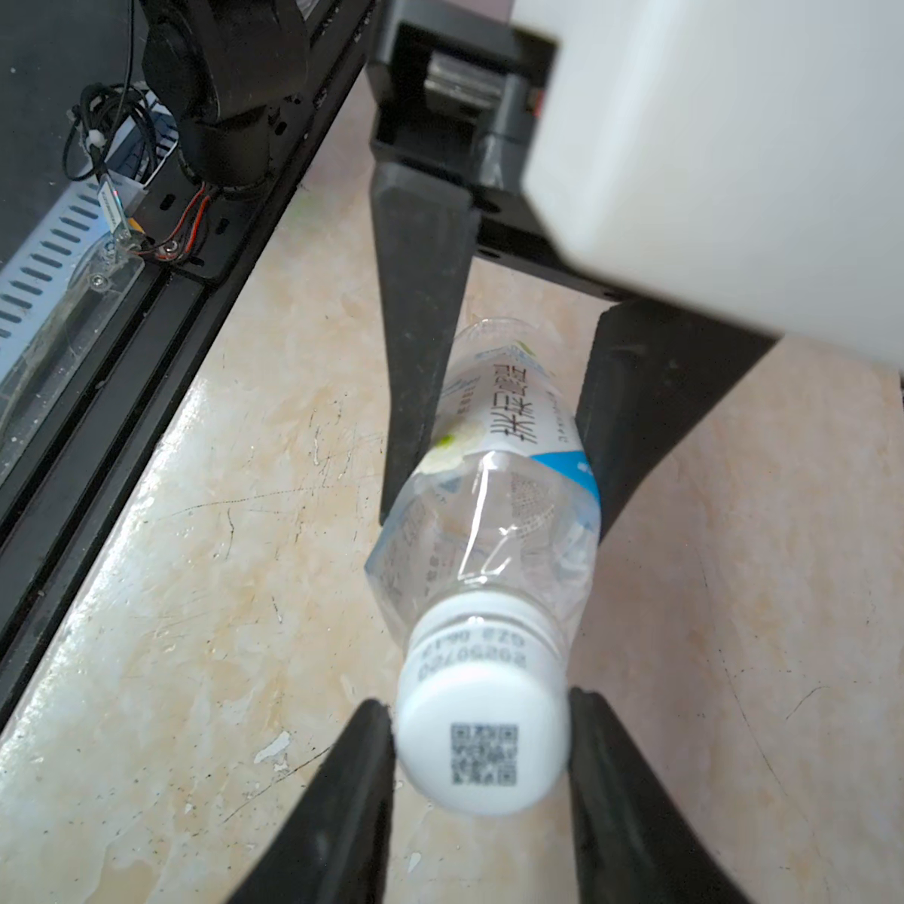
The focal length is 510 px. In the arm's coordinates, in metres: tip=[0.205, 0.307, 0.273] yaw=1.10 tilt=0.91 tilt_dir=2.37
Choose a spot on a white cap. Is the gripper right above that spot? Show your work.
White cap: at (481, 743)
Spot straight below the gripper: (481, 723)
Offset right in the image ≈ -0.004 m
Offset up in the image ≈ -0.002 m
Image right, in the arm's axes = (cos(yaw), sin(yaw)) = (cos(1.10), sin(1.10)) = (0.454, 0.891)
Image up, in the arm's axes = (-sin(yaw), cos(yaw)) = (-0.891, 0.454)
Move = offset right * image right + offset up * image up = -0.004 * (0.454, 0.891) + (-0.002) * (-0.891, 0.454) = (0.000, -0.004) m
New position = tip + move = (0.205, 0.307) + (0.000, -0.004) = (0.205, 0.303) m
Distance to move = sqrt(0.000^2 + (-0.004)^2) = 0.004 m
Lined up (within 0.02 m)? 0.004 < 0.02, so yes
